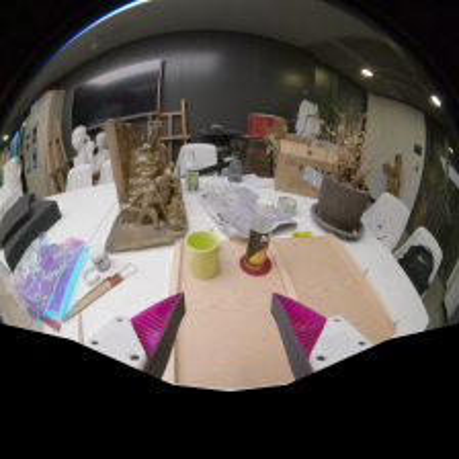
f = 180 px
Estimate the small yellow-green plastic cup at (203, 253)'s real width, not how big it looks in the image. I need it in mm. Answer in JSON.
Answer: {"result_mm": 68}
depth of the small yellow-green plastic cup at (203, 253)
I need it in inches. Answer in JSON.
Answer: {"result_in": 14.7}
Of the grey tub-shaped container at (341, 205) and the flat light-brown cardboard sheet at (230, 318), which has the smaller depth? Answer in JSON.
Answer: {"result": "flat light-brown cardboard sheet"}
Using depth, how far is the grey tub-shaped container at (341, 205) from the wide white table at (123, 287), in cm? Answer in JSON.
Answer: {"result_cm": 74.0}
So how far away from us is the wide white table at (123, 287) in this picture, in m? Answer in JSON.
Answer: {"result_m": 0.375}
